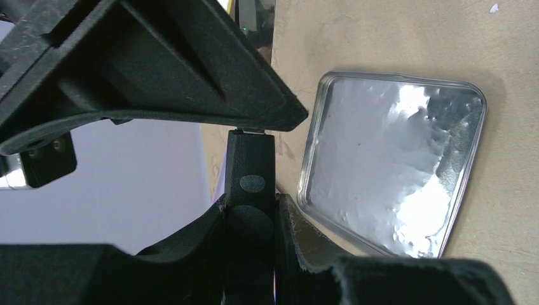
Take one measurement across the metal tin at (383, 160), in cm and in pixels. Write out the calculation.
Real size ≈ 18.8 cm
Endpoints: (306, 144), (467, 179)
Size in pixels = √((467 − 306)² + (179 − 144)²) = 165 px
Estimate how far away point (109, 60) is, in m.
0.104
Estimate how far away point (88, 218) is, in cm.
53.9
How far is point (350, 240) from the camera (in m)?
0.323
